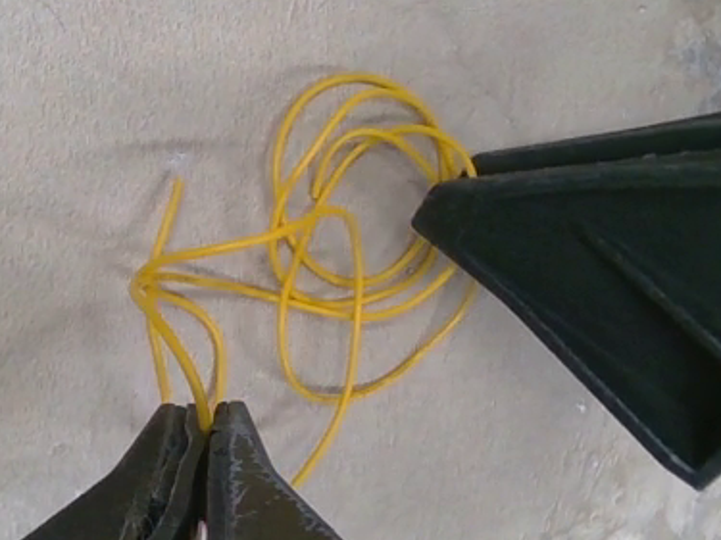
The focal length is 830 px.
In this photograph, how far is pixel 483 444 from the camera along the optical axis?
0.245m

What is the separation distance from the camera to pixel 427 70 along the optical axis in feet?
0.736

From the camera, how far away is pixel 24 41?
0.541 ft

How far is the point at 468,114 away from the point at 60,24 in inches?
4.43

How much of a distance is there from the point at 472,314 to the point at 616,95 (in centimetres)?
8.5

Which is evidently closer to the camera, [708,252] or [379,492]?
[708,252]

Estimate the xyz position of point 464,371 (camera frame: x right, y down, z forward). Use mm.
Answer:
(28, 29, 239)

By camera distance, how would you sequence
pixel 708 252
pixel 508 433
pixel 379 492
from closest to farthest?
1. pixel 708 252
2. pixel 379 492
3. pixel 508 433

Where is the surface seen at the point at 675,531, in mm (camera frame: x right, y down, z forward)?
(106, 90, 297)

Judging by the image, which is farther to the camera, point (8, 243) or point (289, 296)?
point (289, 296)

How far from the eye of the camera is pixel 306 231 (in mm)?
206

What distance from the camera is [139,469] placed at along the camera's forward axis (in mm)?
103

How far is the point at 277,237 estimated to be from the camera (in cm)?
20.1

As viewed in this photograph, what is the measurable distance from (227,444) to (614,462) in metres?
0.193

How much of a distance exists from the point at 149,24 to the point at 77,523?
126 millimetres

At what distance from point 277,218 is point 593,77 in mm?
115

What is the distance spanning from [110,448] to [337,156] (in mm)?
90

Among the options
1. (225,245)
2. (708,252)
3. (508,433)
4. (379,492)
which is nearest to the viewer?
(708,252)

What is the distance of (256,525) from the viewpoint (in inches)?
3.42

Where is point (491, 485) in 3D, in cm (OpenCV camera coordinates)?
(3.7, 6.3, 24.8)

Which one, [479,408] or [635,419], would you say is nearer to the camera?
[635,419]

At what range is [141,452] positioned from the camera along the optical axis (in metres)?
0.111

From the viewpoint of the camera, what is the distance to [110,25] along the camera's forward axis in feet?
0.575
